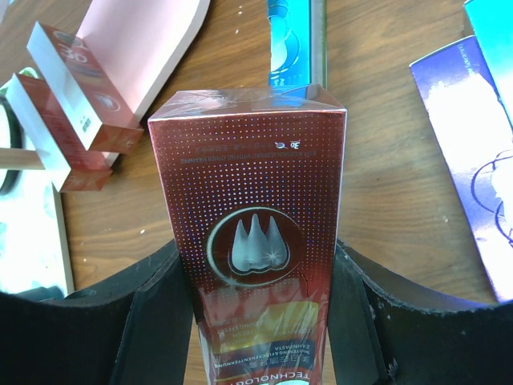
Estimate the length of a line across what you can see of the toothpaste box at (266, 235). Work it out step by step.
Actual span ~ 5.4 cm
Edge pixels: (175, 235), (336, 235)
Span in pixels = 336 - 175 = 161 px
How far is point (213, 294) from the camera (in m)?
0.116
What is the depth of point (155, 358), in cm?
6.7
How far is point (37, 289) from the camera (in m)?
0.507
